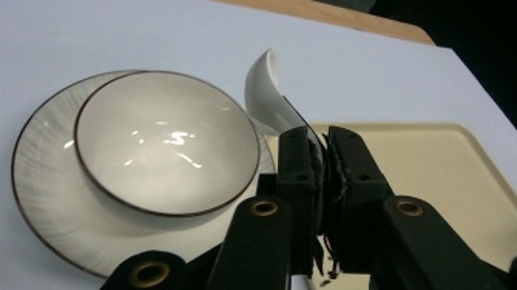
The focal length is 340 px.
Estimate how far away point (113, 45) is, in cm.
33.1
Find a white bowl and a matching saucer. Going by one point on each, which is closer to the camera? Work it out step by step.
White bowl: at (167, 141), depth ≈ 26.3 cm
Matching saucer: at (42, 176), depth ≈ 21.9 cm
Depths: 21.9 < 26.3
Closer: matching saucer
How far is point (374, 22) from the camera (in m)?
0.698
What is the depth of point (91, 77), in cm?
26.1
